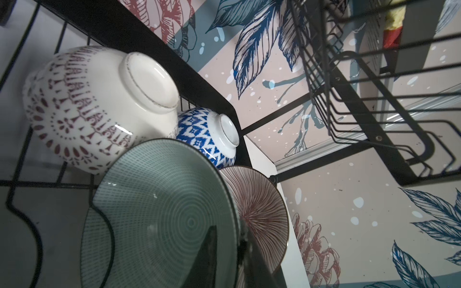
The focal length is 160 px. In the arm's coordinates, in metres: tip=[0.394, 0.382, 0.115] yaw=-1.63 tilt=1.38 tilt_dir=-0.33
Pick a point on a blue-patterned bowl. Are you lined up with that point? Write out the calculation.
Blue-patterned bowl: at (207, 130)
Going straight down, the gripper lands at: (167, 249)
Gap right in the picture ≈ 0.013 m
Gap up in the picture ≈ 0.123 m
Picture right, in the arm's axes = (cos(yaw), sin(yaw)) = (cos(-1.63), sin(-1.63)) = (-0.059, -0.998)
Picture up, in the arm's axes = (-sin(yaw), cos(yaw)) = (0.998, -0.059)
Move = gap right * picture right + gap up * picture up = 0.013 * (-0.059, -0.998) + 0.123 * (0.998, -0.059) = (0.122, -0.020) m
Goal = tip + move = (0.394, 0.382) + (0.122, -0.020) = (0.516, 0.362) m
Distance to move = sqrt(0.122^2 + (-0.020)^2) = 0.124 m
Lined up (within 0.02 m)? 0.124 >= 0.02, so no
